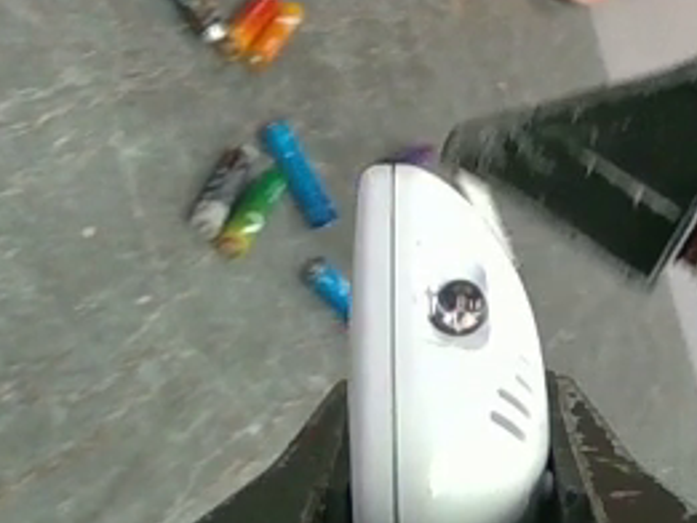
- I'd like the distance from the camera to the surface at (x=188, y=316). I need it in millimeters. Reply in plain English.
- The surface at (x=188, y=316) sits 335mm from the camera.
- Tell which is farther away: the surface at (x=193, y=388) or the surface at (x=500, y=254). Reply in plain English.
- Depth comparison of the surface at (x=193, y=388) and the surface at (x=500, y=254): the farther is the surface at (x=193, y=388).
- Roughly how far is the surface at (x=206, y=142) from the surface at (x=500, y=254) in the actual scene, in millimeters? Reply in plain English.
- The estimated distance from the surface at (x=500, y=254) to the surface at (x=206, y=142) is 274mm.
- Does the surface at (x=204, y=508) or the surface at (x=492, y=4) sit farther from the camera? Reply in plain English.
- Of the two, the surface at (x=204, y=508) and the surface at (x=492, y=4), the farther is the surface at (x=492, y=4).
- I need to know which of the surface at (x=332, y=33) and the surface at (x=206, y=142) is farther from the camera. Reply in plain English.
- Comparing the surface at (x=332, y=33) with the surface at (x=206, y=142), the object at greater depth is the surface at (x=332, y=33).
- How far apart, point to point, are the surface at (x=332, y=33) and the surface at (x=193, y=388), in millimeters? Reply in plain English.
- distance from the surface at (x=332, y=33) to the surface at (x=193, y=388) is roughly 201mm
